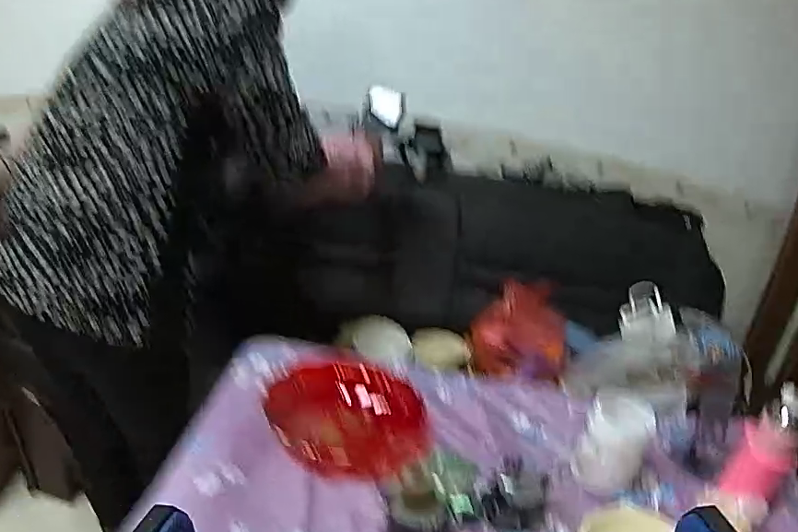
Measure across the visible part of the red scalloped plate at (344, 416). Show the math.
Real span ≈ 19.5 cm
Edges: (267, 419), (427, 419)
Apparent span = 427 - 267 = 160 px
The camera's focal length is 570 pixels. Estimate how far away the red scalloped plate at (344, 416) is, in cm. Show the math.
Distance from the camera = focal length * real span / apparent span = 570 * 19.5 / 160 = 69.5 cm
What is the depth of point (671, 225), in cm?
164.4
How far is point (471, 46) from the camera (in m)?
1.542
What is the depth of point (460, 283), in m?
1.580
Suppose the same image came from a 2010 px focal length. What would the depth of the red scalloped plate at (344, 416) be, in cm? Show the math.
Distance from the camera = focal length * real span / apparent span = 2010 * 19.5 / 160 = 245.0 cm
